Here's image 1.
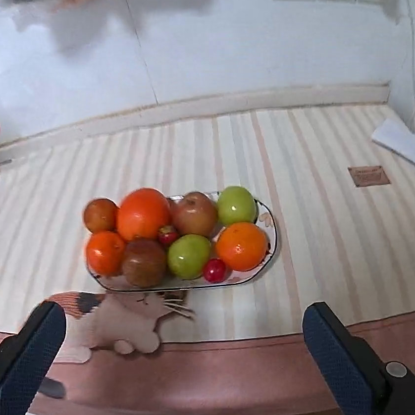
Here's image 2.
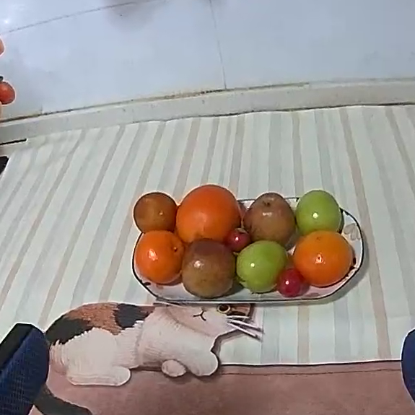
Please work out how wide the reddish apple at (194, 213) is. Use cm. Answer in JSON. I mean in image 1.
{"answer_cm": 6.1}
